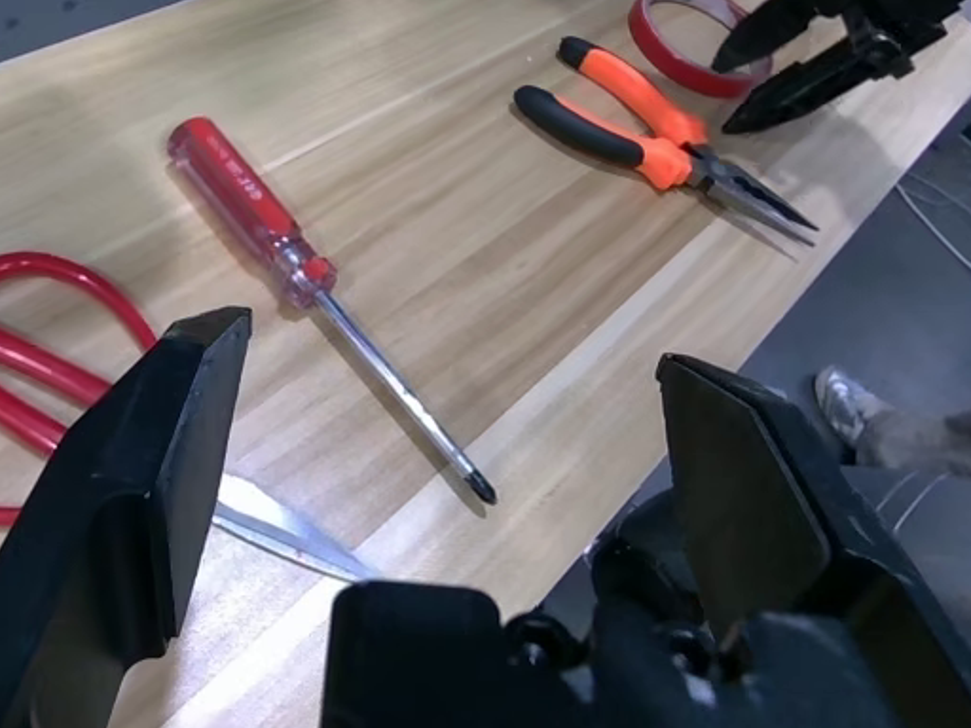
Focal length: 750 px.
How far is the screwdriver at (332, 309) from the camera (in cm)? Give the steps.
True span ≈ 18.4 cm
Opposite edges: (178, 126), (494, 502)
Span in pixels = sqrt((494 - 178)^2 + (502 - 126)^2) = 491 px
Distance from the camera = focal length * true span / span in pixels = 750 * 18.4 / 491 = 28.1 cm
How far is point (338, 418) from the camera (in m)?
0.272
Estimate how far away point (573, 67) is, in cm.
38.9
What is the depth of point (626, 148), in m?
0.346
